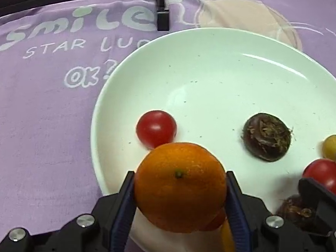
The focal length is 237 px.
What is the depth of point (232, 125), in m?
0.208
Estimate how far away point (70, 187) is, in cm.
16.4
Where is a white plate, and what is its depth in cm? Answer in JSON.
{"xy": [217, 57], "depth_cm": 25.1}
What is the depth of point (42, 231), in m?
0.140
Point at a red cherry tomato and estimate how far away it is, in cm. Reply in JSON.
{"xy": [325, 175], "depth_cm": 12.1}
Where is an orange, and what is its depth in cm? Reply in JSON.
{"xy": [181, 186], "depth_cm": 9.5}
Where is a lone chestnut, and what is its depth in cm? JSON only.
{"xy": [266, 135], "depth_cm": 17.7}
